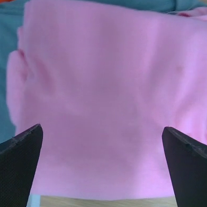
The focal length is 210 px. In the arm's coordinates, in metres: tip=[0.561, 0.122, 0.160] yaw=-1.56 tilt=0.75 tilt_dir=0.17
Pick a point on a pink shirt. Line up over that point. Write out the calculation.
Pink shirt: at (119, 98)
Where the gripper would land: (113, 115)
Offset right in the image ≈ 0.006 m
Offset up in the image ≈ 0.017 m
Image right, in the arm's axes = (cos(yaw), sin(yaw)) = (cos(-1.56), sin(-1.56)) = (0.011, -1.000)
Image up, in the arm's axes = (-sin(yaw), cos(yaw)) = (1.000, 0.011)
Move = offset right × image right + offset up × image up = 0.006 × (0.011, -1.000) + 0.017 × (1.000, 0.011) = (0.017, -0.006) m
Target = tip + move = (0.561, 0.122) + (0.017, -0.006) = (0.578, 0.116) m
Length of the move = √(0.017² + (-0.006)²) = 0.018 m
Lined up to begin with (within 0.02 m)? 0.018 < 0.02, so yes
